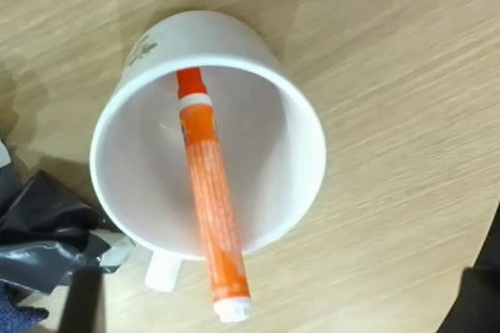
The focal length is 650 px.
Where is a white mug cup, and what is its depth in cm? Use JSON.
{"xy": [271, 134], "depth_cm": 30.0}
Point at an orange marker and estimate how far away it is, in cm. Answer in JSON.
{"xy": [196, 112], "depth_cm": 29.2}
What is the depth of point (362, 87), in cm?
33.6
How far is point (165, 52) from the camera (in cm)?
24.7
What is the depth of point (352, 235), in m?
0.390
